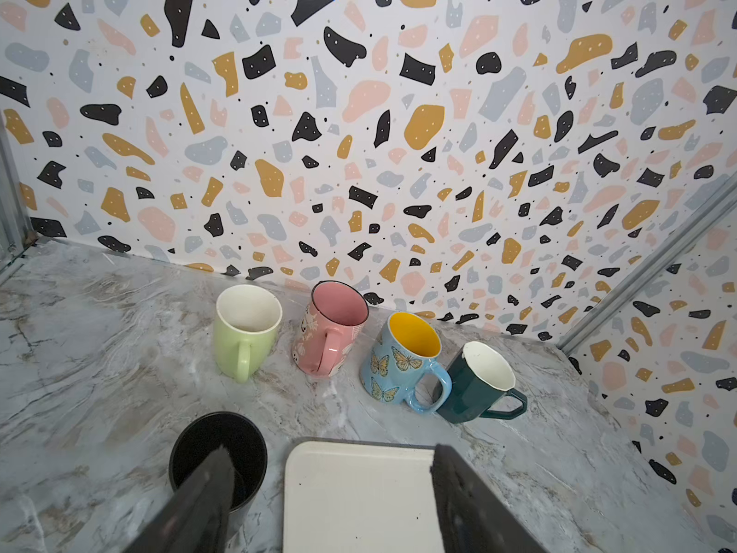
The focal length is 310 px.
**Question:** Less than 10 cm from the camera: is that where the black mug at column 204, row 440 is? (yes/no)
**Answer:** no

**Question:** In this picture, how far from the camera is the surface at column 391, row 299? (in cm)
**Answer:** Close to 70.6 cm.

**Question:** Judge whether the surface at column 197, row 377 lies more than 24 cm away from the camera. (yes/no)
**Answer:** yes

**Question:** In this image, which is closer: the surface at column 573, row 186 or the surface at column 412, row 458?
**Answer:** the surface at column 412, row 458

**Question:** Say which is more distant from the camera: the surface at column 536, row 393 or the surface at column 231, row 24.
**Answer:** Farther: the surface at column 536, row 393

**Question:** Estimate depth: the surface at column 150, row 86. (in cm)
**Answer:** About 39.4 cm.

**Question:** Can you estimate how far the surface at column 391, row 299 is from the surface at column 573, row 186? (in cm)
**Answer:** They're about 39.3 cm apart.

